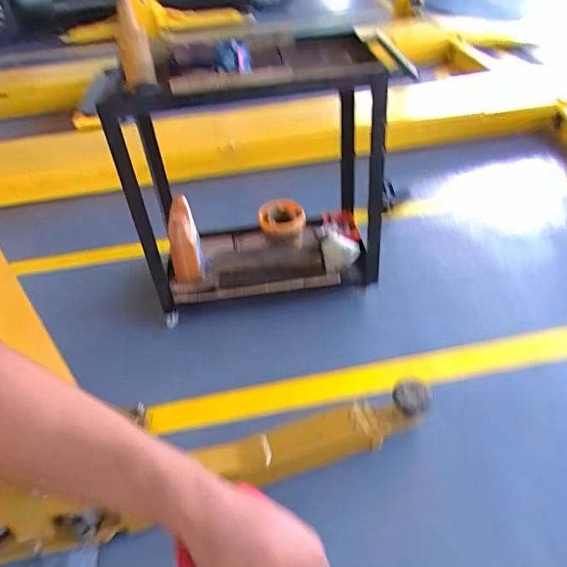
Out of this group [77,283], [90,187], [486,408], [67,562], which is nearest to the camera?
[67,562]

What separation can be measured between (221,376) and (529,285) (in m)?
1.091

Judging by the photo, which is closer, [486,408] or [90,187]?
[486,408]

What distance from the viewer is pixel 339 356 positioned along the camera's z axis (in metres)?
1.604

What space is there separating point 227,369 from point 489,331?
869 mm

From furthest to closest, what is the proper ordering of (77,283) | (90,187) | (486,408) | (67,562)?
(90,187), (77,283), (486,408), (67,562)

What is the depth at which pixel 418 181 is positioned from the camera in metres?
2.267

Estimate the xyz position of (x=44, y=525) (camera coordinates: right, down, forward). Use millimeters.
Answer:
(-561, 567, 1153)

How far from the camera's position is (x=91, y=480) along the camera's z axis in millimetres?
336

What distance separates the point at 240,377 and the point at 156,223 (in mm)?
748

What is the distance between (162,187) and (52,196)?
0.853 m

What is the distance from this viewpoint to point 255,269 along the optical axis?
179.3cm

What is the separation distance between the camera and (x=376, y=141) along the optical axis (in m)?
1.305

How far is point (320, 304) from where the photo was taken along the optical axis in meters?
1.641

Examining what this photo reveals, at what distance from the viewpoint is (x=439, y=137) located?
2.242 meters

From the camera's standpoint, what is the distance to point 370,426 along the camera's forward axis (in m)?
1.326

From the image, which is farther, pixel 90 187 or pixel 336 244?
pixel 90 187

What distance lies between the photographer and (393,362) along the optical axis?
157.9 cm

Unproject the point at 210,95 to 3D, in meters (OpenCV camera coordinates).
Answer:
(-0.196, -0.507, 1.324)

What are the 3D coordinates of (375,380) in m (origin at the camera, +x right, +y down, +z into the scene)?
(0.280, 0.296, 1.502)

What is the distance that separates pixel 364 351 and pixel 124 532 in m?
0.862

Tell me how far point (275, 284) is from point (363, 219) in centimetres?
57.5

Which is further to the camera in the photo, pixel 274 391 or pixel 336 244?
pixel 336 244
